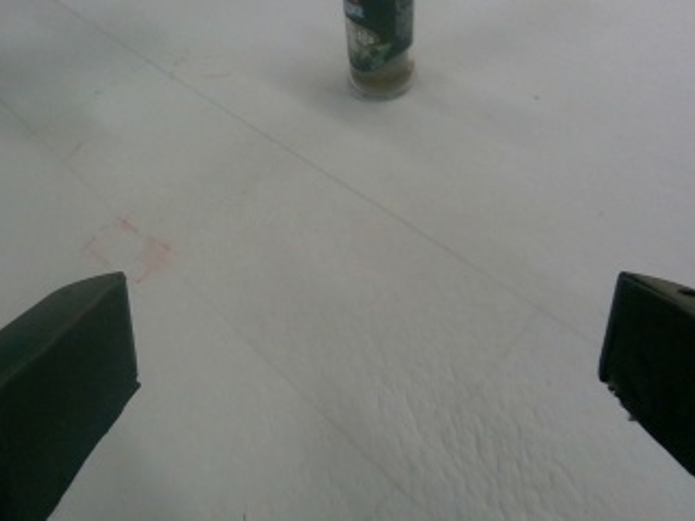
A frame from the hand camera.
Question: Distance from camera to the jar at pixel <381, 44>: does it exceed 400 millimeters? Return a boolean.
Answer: false

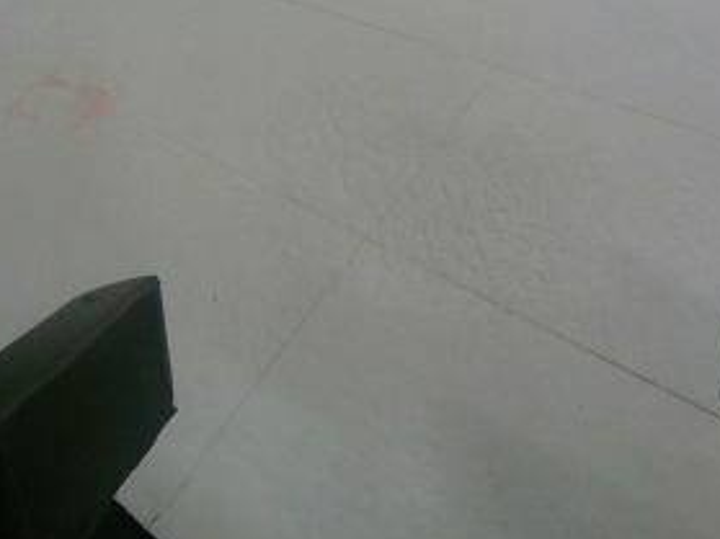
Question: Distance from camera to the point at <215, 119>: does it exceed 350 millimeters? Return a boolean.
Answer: false

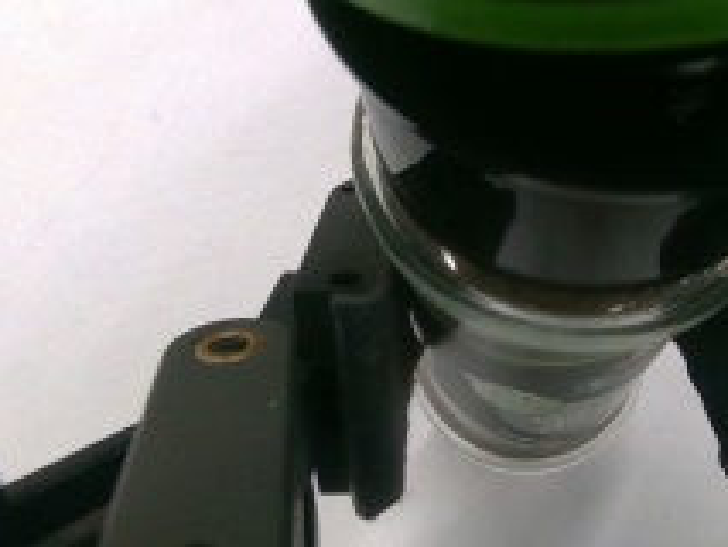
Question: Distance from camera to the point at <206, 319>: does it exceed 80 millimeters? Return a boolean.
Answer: true

